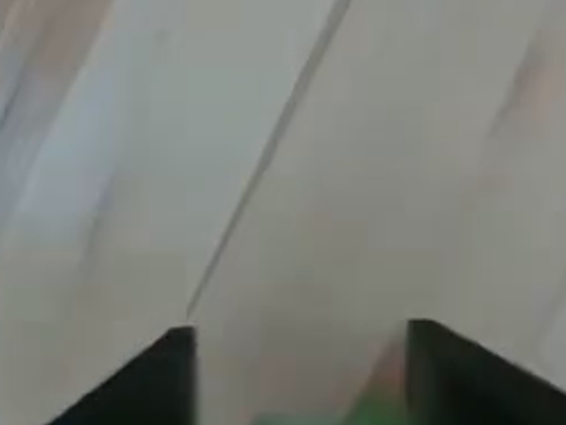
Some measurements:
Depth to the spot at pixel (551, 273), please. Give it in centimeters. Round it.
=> ~17cm.
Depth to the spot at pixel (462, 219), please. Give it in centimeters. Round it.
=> ~17cm.
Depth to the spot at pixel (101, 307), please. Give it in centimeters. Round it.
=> ~16cm.
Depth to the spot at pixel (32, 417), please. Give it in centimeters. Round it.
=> ~16cm.
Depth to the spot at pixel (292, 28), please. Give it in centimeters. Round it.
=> ~16cm.
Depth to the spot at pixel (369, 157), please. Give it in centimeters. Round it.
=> ~17cm.
